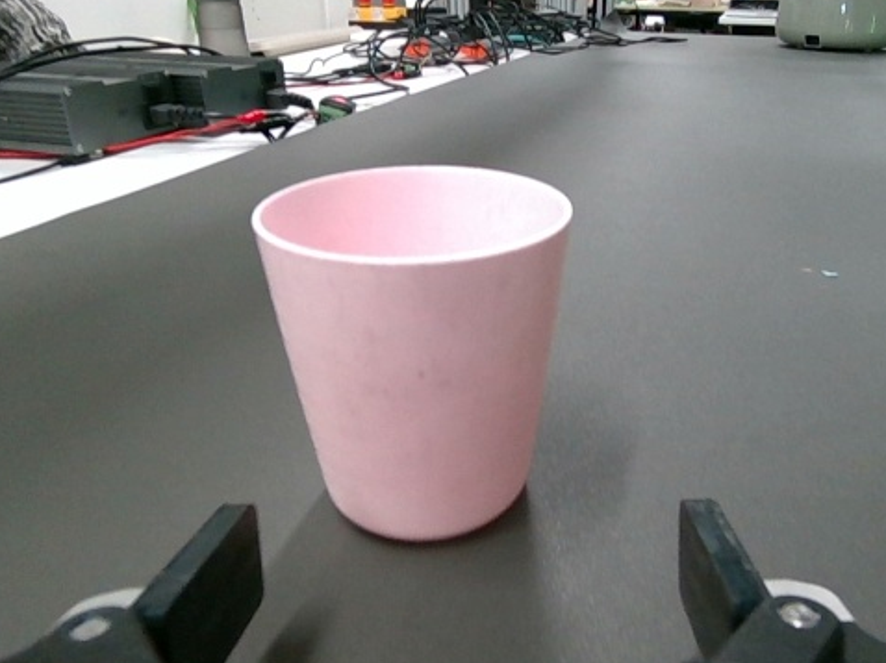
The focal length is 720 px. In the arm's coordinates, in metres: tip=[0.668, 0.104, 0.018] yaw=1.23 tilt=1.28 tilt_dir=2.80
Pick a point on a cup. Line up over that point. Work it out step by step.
Cup: pixel (416, 276)
Where the gripper would land: (474, 551)
Error right in the image ≈ -0.010 m
Error up in the image ≈ 0.003 m
Image right, in the arm's axes = (cos(yaw), sin(yaw)) = (cos(1.23), sin(1.23)) = (0.334, 0.942)
Image up, in the arm's axes = (-sin(yaw), cos(yaw)) = (-0.942, 0.334)
Move = error right × image right + error up × image up = -0.010 × (0.334, 0.942) + 0.003 × (-0.942, 0.334) = (-0.006, -0.008) m
New position = tip + move = (0.668, 0.104) + (-0.006, -0.008) = (0.662, 0.096) m
Length of the move = √((-0.006)² + (-0.008)²) = 0.010 m
Lined up already (within 0.02 m)? 0.010 < 0.02, so yes
